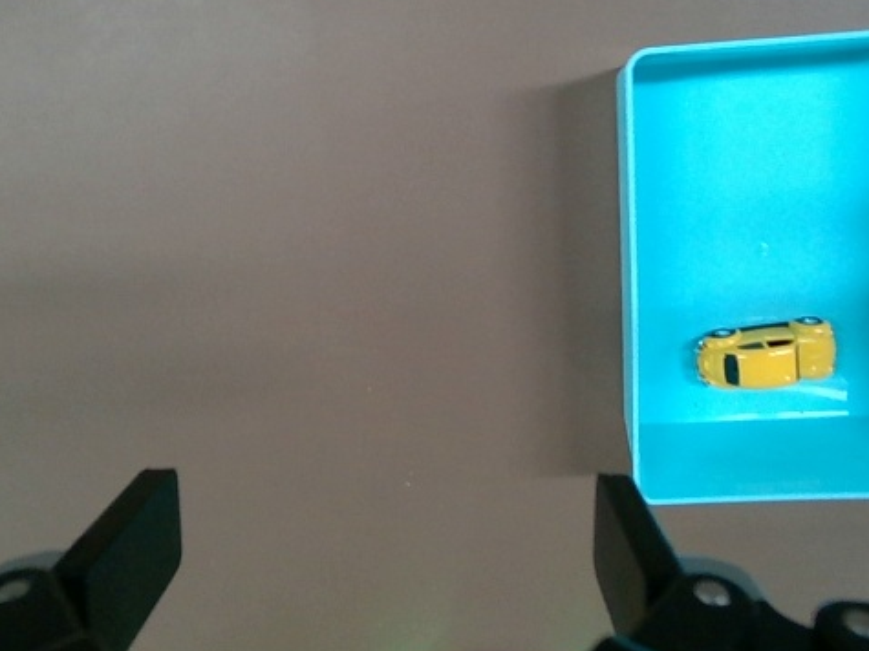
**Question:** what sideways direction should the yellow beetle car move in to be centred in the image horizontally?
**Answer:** Left

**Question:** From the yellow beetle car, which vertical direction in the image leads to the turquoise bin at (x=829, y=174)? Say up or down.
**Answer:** Up

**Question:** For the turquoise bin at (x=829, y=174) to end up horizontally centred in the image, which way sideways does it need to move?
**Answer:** Left

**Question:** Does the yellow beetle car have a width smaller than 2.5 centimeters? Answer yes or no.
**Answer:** No

